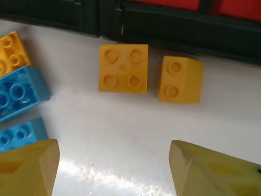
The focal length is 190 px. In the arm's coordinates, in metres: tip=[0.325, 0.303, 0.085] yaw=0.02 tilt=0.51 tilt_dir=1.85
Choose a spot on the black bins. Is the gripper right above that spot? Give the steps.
Black bins: pixel (33, 9)
Spot straight below the gripper: (124, 123)
Error right in the image: about -0.062 m
Error up in the image: about 0.085 m
Image right, in the arm's axes = (cos(yaw), sin(yaw)) = (cos(0.02), sin(0.02)) = (1.000, 0.020)
Image up, in the arm's axes = (-sin(yaw), cos(yaw)) = (-0.020, 1.000)
Move = error right * image right + error up * image up = -0.062 * (1.000, 0.020) + 0.085 * (-0.020, 1.000) = (-0.064, 0.084) m
New position = tip + move = (0.325, 0.303) + (-0.064, 0.084) = (0.261, 0.387) m
Distance to move = sqrt((-0.064)^2 + 0.084^2) = 0.106 m
Lined up (within 0.02 m)? 0.106 >= 0.02, so no
